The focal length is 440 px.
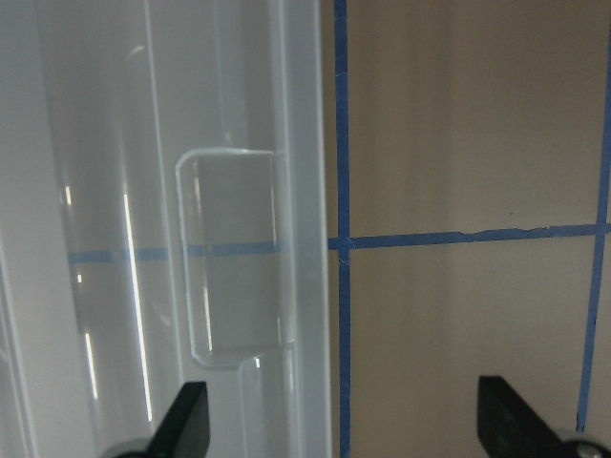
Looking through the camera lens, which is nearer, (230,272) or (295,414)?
(230,272)

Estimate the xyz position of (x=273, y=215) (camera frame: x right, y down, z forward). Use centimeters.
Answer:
(-2.8, -1.1, 36.2)

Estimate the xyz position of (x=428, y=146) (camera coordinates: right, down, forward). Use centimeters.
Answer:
(10.0, -6.8, 36.7)

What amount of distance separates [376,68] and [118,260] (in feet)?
0.834

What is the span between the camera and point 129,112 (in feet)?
1.094

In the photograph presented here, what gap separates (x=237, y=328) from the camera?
1.236 feet

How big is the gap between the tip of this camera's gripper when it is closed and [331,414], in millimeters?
268

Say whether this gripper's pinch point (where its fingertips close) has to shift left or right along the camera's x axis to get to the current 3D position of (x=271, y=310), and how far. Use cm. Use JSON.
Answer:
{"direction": "left", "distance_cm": 4.2}

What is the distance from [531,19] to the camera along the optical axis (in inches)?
14.05

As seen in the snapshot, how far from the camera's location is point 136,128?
0.336m

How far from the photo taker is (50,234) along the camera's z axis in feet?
1.125

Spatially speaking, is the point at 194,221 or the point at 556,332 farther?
the point at 556,332

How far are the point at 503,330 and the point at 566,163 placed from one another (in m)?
0.159

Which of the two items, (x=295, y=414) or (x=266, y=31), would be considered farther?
(x=295, y=414)

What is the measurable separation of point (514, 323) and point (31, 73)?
0.447m

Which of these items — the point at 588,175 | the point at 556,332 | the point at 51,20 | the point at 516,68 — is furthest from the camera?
the point at 556,332

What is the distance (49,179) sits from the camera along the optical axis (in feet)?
1.100

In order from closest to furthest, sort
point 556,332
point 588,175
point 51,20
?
point 51,20 < point 588,175 < point 556,332

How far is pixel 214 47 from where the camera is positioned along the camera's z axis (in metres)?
0.332

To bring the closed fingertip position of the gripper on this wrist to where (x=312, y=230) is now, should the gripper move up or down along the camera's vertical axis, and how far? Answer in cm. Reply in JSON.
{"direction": "up", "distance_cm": 5.6}

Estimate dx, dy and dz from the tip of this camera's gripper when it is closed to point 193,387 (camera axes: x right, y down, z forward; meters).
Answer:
(-0.048, -0.008, -0.021)

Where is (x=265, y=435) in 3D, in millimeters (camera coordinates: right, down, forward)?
(-37, 186, 399)

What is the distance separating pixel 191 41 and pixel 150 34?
30 millimetres

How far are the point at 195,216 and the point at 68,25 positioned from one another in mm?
163

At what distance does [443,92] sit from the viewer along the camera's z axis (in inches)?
14.15

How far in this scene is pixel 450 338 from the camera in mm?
403

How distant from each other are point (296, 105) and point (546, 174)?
224 mm
